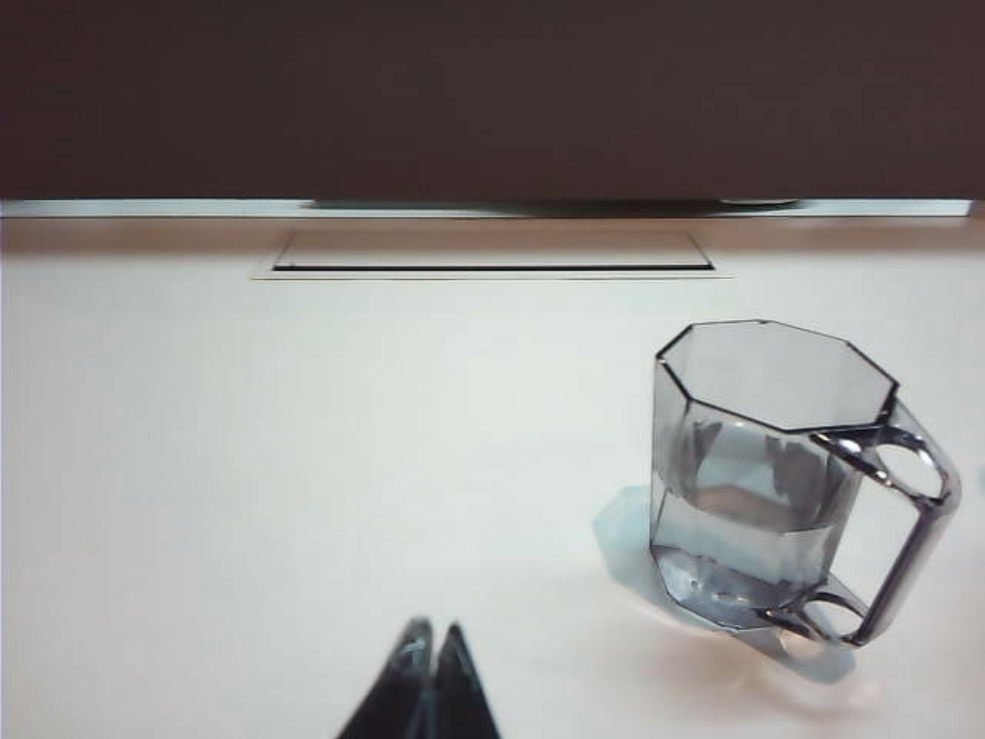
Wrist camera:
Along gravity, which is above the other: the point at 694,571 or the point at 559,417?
Of the point at 694,571 and the point at 559,417, the point at 694,571 is higher.
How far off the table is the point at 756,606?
Measured up from the table, the point at 756,606 is at 1.8cm.
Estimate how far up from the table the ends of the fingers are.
The tool tip's height over the table is 15.7cm.
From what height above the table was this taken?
The lens's height over the table is 23.8cm.
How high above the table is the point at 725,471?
The point at 725,471 is 8.1cm above the table.
